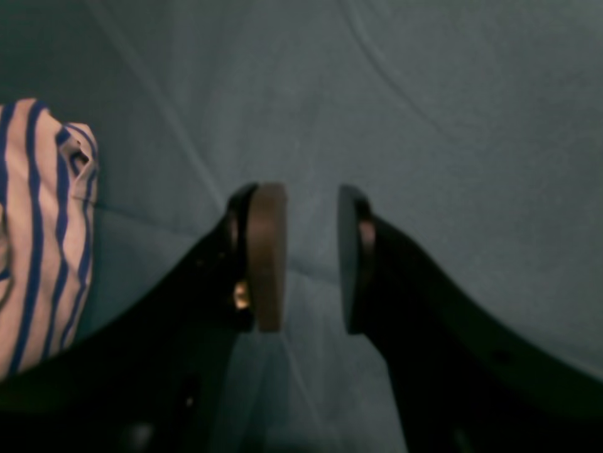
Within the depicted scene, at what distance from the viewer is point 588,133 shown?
0.508ft

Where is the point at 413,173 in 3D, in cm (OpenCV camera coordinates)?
(5.8, -2.7, 17.7)

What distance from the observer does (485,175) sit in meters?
0.167

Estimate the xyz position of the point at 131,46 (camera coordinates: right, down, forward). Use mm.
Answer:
(-118, -125, 241)

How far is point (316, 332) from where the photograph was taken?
186 millimetres

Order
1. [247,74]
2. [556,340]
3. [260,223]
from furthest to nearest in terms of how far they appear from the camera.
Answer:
1. [247,74]
2. [556,340]
3. [260,223]

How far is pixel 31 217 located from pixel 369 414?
0.708 ft

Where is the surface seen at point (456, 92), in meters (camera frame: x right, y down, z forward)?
(0.080, -0.069, 0.174)

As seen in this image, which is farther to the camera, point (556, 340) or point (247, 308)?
point (556, 340)

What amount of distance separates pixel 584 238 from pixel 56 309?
0.284 m

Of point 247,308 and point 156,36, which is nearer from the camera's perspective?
point 247,308

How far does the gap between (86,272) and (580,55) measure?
0.967 feet

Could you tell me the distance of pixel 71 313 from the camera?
0.215 meters

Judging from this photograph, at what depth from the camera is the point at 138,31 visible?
24.1cm

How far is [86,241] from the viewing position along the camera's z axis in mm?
216

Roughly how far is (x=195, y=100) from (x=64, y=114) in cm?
11.0

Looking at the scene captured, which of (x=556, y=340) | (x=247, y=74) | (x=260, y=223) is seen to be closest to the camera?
(x=260, y=223)

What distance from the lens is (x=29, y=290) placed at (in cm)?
19.8

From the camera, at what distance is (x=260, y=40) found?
0.211 meters

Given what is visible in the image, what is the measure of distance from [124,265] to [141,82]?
12.4 cm

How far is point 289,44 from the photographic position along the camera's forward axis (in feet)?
0.671
